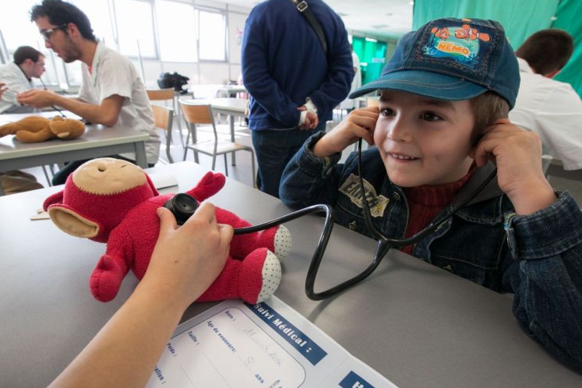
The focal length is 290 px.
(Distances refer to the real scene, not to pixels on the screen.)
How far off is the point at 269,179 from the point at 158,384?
116cm

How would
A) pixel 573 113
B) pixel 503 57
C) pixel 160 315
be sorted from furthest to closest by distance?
pixel 573 113 → pixel 503 57 → pixel 160 315

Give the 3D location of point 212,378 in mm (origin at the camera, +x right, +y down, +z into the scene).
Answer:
(-88, 205, 319)

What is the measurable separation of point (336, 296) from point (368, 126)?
0.39m

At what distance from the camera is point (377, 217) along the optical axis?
703 millimetres

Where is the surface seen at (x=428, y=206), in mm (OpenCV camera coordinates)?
(314, 30, 676)

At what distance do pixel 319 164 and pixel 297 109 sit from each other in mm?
656

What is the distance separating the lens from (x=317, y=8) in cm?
130

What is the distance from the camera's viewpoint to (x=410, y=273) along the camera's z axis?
0.53m

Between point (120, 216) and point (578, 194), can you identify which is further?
point (578, 194)

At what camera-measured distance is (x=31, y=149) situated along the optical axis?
1100mm

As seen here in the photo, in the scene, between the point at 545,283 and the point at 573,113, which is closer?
the point at 545,283

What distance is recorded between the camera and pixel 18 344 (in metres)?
0.36

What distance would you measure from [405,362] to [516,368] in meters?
0.14

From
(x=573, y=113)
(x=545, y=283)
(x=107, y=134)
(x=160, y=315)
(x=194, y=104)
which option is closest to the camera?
(x=160, y=315)

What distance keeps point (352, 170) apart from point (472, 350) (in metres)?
0.50

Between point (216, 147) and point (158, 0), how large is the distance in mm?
5768

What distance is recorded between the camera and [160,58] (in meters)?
6.62

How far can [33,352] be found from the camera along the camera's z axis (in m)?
0.35

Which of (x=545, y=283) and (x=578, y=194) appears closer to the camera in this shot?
(x=545, y=283)

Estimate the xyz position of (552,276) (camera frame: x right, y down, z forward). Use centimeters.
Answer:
(36, 11, 41)

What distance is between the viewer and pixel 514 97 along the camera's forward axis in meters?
0.54

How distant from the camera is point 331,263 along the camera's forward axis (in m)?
0.55
